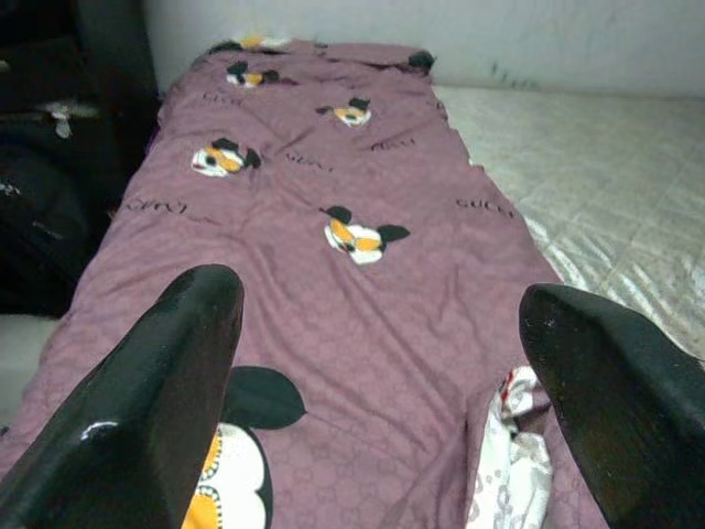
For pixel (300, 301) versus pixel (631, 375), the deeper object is pixel (300, 301).
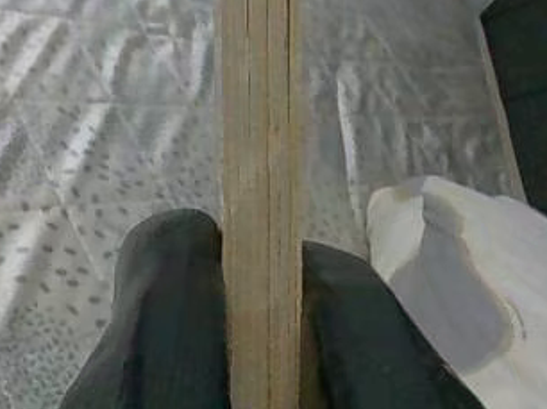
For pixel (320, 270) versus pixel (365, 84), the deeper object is pixel (365, 84).
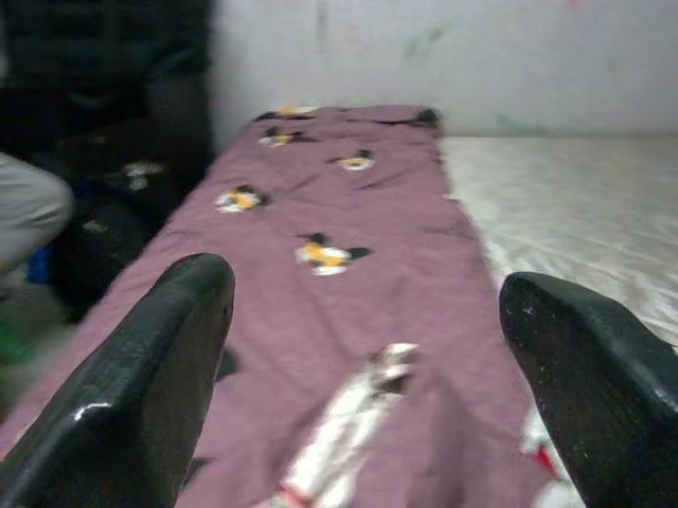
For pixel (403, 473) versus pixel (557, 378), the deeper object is pixel (403, 473).
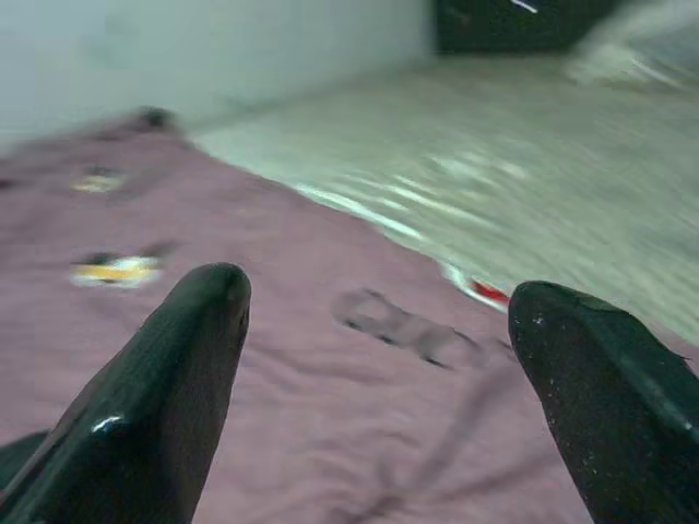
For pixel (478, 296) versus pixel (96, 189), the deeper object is pixel (96, 189).
